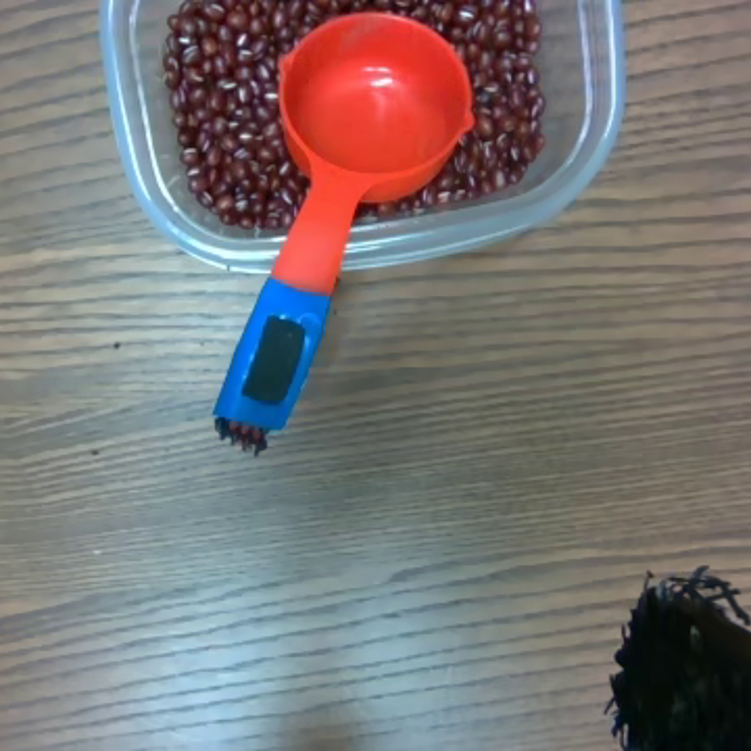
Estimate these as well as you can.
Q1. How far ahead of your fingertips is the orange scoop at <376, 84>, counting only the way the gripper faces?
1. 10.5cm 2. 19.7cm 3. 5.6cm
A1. 2

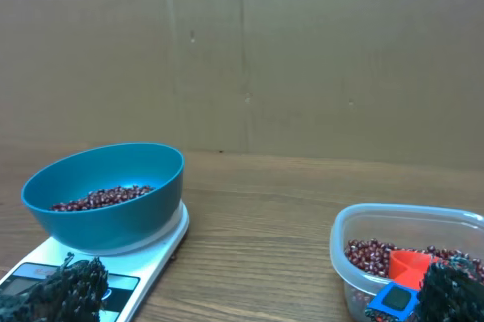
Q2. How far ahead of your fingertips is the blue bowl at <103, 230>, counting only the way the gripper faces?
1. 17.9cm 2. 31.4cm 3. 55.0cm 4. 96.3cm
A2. 1

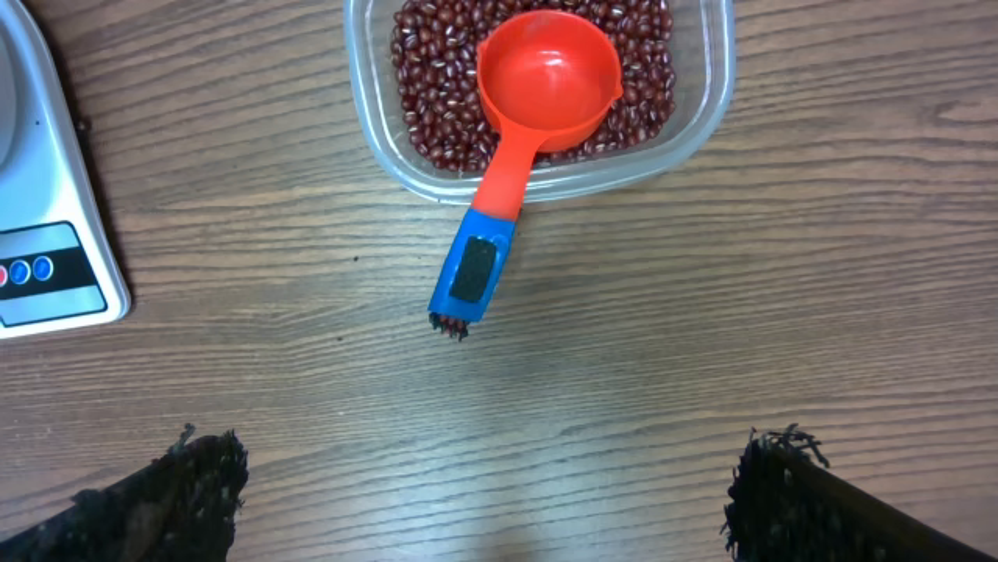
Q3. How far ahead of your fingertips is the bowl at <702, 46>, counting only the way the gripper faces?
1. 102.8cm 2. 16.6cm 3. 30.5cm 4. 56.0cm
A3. 2

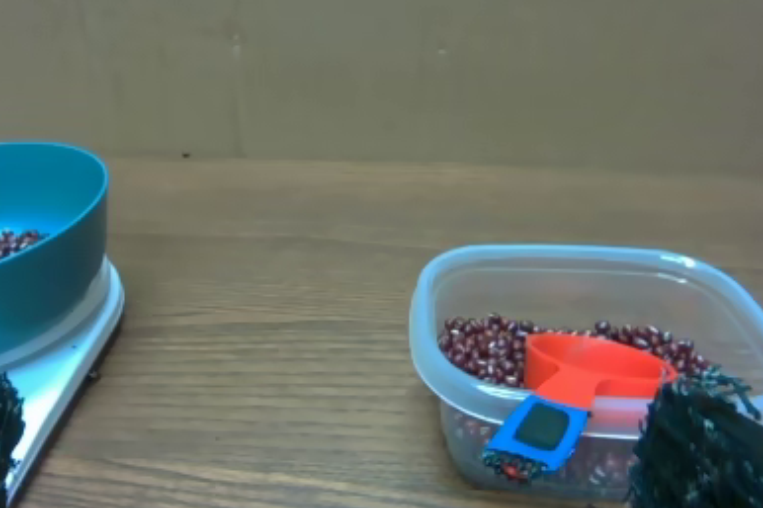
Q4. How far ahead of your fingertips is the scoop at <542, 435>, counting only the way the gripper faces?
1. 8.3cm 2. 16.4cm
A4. 1

